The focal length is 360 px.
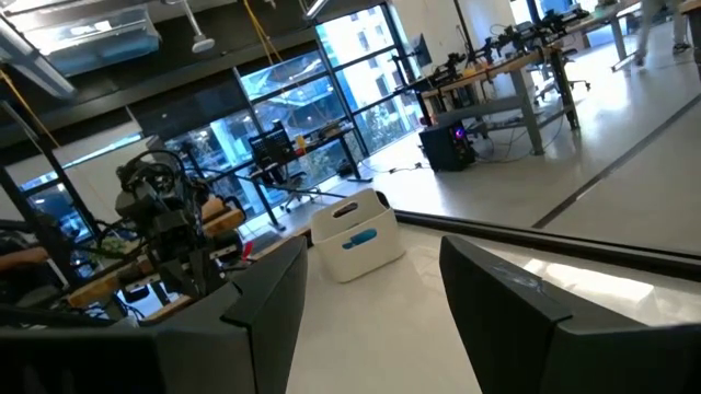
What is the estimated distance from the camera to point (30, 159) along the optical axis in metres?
3.441

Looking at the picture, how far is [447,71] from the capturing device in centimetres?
362.0

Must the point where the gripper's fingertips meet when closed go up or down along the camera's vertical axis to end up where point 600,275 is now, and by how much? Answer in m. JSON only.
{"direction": "down", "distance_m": 0.062}

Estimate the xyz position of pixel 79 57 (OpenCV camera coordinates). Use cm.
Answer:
(-260.4, -132.8, 342.5)

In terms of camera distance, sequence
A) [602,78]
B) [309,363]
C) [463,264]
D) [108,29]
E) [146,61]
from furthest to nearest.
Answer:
[602,78] > [146,61] > [108,29] > [309,363] > [463,264]

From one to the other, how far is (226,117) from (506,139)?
311.8 cm

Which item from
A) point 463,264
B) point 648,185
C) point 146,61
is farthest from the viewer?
point 146,61

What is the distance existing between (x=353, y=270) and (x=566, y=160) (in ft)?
8.907

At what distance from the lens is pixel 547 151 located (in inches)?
118.24

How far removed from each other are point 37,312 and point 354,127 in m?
4.191

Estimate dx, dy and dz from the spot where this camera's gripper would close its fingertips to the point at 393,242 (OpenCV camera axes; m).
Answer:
(0.063, 0.058, 0.466)

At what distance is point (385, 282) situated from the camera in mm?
511

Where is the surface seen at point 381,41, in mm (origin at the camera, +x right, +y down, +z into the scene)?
(434, -1988, 4616)

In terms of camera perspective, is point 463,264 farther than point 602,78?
No

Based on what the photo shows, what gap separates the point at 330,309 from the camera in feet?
1.653

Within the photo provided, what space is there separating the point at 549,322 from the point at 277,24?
4818 mm

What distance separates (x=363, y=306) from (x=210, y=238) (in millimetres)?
301

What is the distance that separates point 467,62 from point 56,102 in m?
4.155

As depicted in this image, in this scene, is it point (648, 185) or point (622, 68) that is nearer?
point (648, 185)

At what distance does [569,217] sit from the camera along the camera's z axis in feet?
6.515

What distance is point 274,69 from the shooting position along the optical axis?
14.204 ft

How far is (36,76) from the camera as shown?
2908mm

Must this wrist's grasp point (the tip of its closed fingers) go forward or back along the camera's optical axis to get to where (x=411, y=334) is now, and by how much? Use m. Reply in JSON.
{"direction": "forward", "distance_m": 0.278}

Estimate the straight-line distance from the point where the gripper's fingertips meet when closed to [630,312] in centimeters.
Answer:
31.0

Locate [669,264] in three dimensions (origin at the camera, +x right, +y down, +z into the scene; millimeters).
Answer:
(292, 63, 320)

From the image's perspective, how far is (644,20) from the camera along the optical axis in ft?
12.798

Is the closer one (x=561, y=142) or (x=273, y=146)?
(x=561, y=142)
